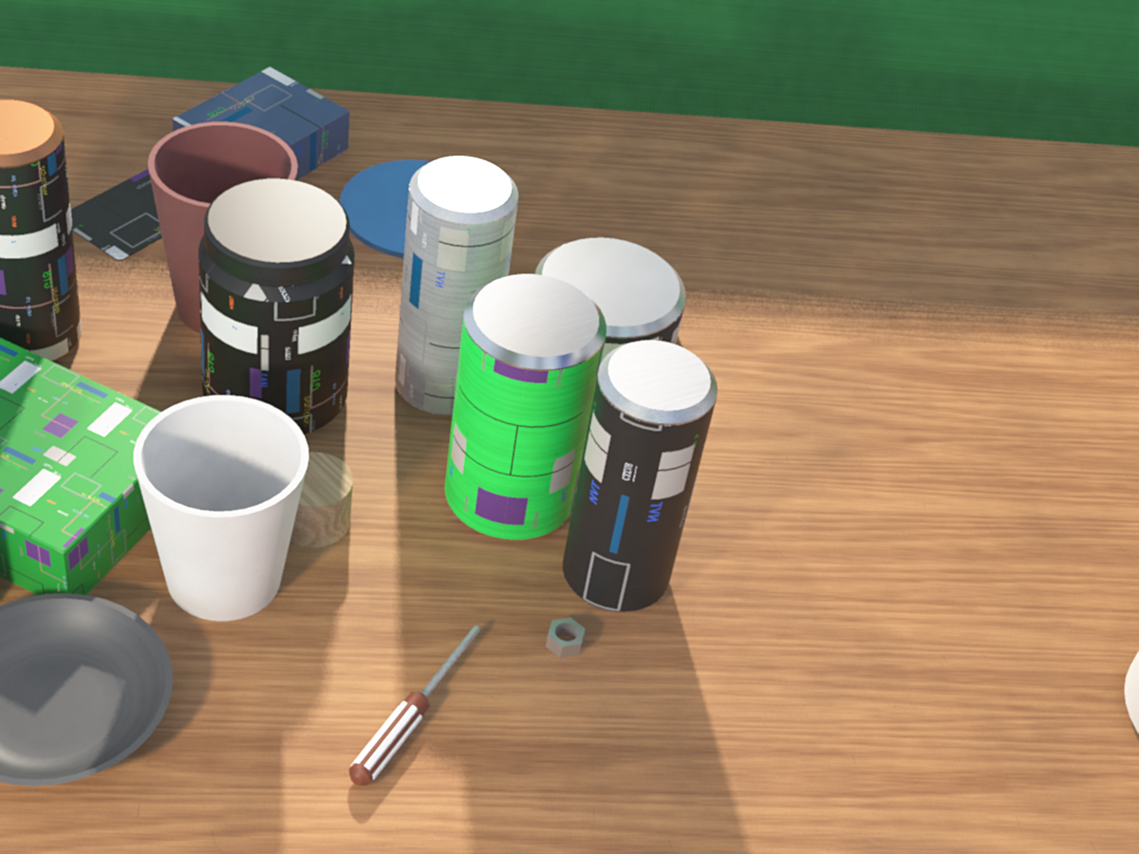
The nut seen at (565,629) appears at a camera distance of 802 mm.
In this image, the depth of the can seen at (448,269) is roughly 828 mm.
Along the camera's viewing axis, the cylinder seen at (323,502) is 806 mm out.
Seen from the camera, the bowl seen at (76,687) lies at a depth of 743 mm.
From where the picture was taken, the spot at pixel (209,109) is about 1022 mm away.
